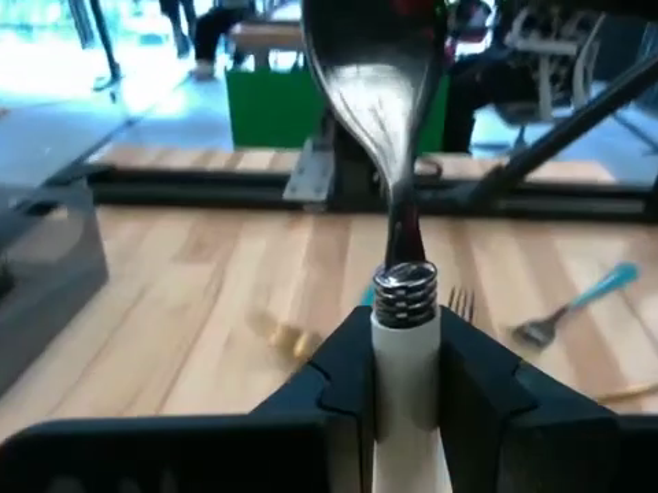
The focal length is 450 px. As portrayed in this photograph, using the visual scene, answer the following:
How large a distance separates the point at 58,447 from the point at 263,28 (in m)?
1.795

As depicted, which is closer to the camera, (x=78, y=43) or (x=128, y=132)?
(x=128, y=132)

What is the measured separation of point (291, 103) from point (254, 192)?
3.905ft

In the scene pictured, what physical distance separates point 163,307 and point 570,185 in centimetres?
46.2

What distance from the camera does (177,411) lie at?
1.003 feet

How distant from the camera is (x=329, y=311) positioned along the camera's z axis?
1.243 ft

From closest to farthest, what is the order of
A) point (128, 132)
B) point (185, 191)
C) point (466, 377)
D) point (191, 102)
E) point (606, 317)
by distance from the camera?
point (466, 377) → point (606, 317) → point (185, 191) → point (128, 132) → point (191, 102)

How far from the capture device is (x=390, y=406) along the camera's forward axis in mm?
82

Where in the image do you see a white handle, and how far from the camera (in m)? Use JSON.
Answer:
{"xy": [406, 384], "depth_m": 0.080}

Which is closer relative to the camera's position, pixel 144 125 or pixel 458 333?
pixel 458 333

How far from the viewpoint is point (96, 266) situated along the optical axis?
1.362 feet

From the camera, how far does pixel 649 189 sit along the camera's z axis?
0.486 metres

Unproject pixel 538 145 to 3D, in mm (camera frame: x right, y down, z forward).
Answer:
(215, -104, 442)

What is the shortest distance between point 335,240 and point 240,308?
0.131m

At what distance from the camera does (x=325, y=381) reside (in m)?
0.068

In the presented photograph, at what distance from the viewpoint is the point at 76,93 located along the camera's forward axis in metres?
3.595

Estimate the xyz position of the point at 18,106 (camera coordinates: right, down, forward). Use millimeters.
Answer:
(-2355, -1069, 3536)

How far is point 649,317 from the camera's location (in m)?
0.353
